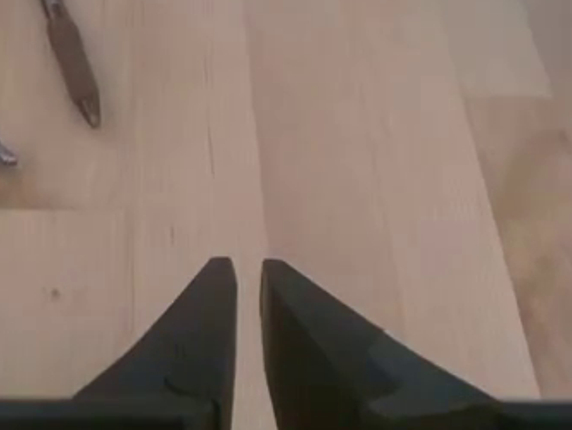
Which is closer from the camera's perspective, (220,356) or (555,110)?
(220,356)

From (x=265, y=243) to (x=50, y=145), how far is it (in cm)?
8.4

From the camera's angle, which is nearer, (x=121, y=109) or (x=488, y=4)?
(x=121, y=109)

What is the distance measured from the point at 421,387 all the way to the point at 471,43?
0.235 meters

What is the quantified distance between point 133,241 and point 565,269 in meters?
0.167

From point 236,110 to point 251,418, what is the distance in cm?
11.2

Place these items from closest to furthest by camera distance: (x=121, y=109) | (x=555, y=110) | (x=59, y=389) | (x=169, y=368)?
(x=169, y=368)
(x=59, y=389)
(x=121, y=109)
(x=555, y=110)

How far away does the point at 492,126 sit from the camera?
0.828 ft

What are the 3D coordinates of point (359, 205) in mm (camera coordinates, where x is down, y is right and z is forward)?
(-4, 27, 217)

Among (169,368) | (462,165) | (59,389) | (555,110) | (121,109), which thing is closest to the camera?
(169,368)

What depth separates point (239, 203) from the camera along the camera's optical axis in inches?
7.95

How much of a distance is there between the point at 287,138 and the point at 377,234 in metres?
0.049

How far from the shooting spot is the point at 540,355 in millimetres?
216

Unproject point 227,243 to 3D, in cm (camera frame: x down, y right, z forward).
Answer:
(1.0, -2.1, 19.5)

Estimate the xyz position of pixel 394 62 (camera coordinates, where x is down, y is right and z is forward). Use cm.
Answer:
(-6.6, 4.6, 25.0)

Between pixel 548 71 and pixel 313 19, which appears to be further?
pixel 548 71

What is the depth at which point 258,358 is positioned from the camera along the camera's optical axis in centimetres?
18.3

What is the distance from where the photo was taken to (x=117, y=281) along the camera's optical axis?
0.178m

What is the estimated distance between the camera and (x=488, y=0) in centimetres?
28.3

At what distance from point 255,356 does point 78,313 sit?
58 millimetres

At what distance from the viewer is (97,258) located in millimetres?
178

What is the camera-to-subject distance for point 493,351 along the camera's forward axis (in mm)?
211

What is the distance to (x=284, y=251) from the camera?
20.0cm
